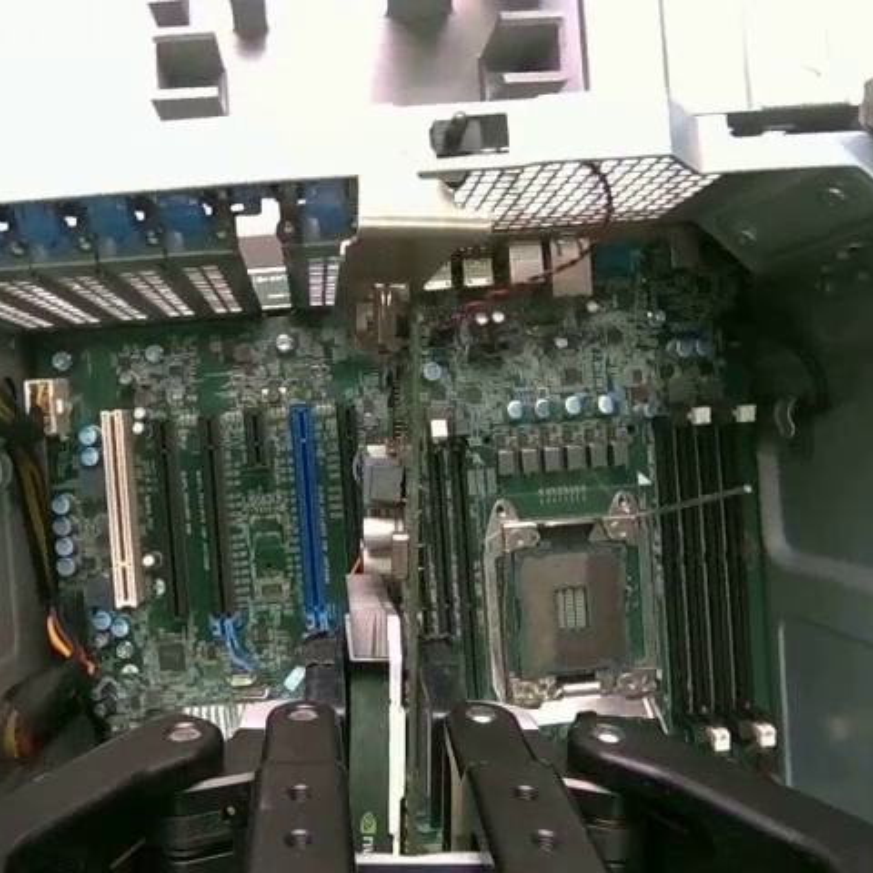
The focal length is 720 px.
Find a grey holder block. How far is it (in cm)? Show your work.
Pixel: (191, 71)
Endpoints: (159, 73), (224, 73)
Size in pixels = 224 - 159 = 65 px
Physical size ~ 3.0 cm
Distance = focal length * physical size / size in pixels = 720 * 3.0 / 65 = 33.2 cm
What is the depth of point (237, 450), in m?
0.32
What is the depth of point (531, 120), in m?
0.18
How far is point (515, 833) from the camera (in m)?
0.07
